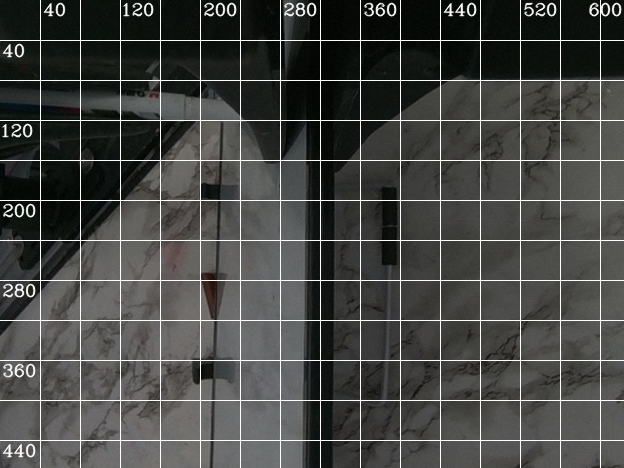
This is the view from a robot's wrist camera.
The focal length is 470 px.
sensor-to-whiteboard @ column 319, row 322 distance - 4.0 inches.
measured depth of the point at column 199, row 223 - 17.0 inches.
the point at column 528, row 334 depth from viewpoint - 11.0 inches.
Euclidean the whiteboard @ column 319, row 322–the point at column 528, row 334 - 8.7 inches.
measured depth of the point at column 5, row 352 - 24.3 inches.
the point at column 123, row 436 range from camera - 18.6 inches.
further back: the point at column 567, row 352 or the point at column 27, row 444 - The point at column 27, row 444.
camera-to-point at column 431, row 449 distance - 12.0 inches.
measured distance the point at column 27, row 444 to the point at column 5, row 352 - 5.1 inches.
